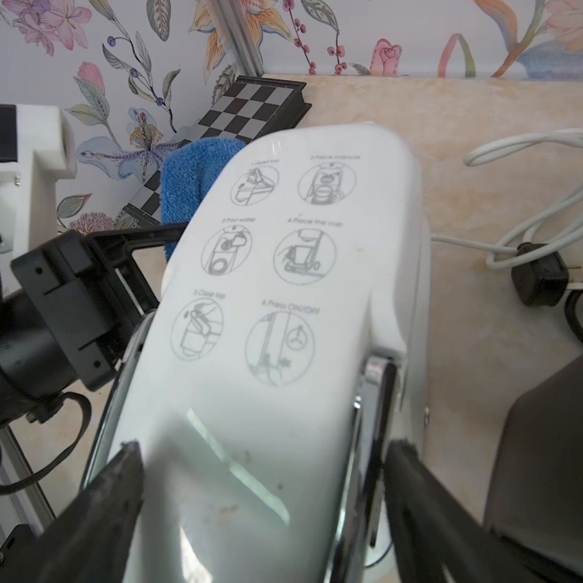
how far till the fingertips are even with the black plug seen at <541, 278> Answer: Roughly 172 millimeters.
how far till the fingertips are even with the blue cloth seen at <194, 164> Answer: Roughly 138 millimeters.
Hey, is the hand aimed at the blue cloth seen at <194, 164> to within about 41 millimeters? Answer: No.
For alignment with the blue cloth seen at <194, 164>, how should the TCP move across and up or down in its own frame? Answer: Left: 42 millimeters, then up: 58 millimeters.
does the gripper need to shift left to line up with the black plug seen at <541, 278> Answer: No.
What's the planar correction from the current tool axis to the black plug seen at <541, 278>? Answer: Right: 220 millimeters, then down: 27 millimeters.
